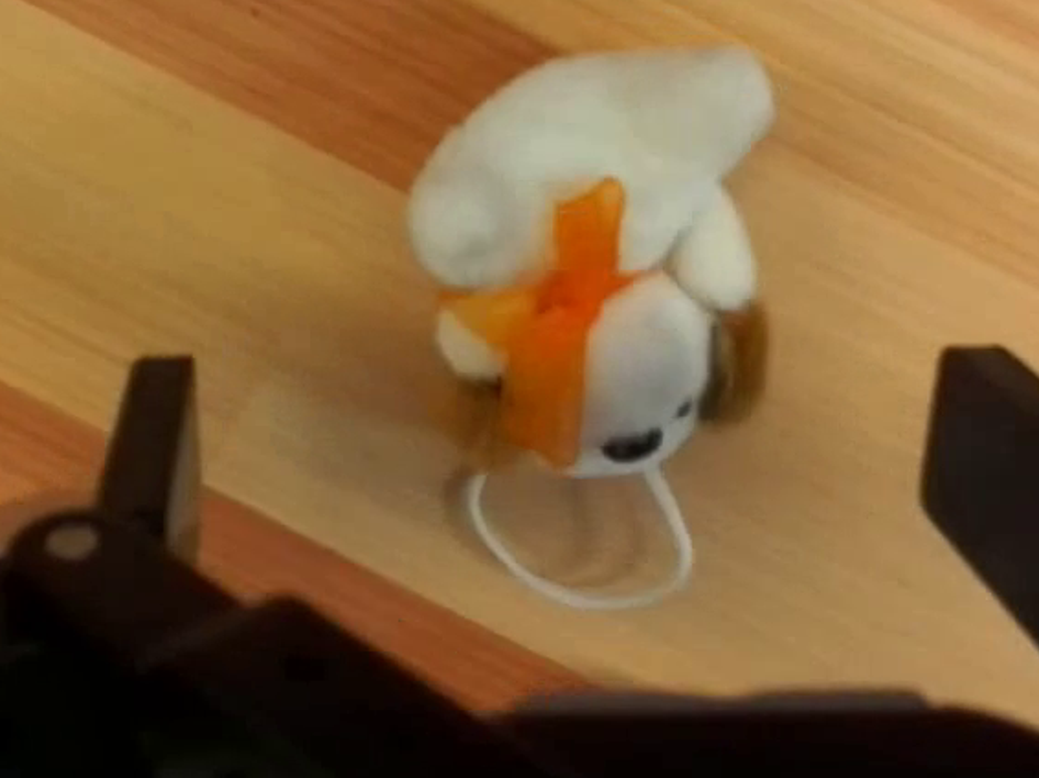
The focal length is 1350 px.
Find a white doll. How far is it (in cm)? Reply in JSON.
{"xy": [580, 233], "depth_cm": 21.2}
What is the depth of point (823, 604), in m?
0.247
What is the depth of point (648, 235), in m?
0.213
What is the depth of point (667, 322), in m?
0.213
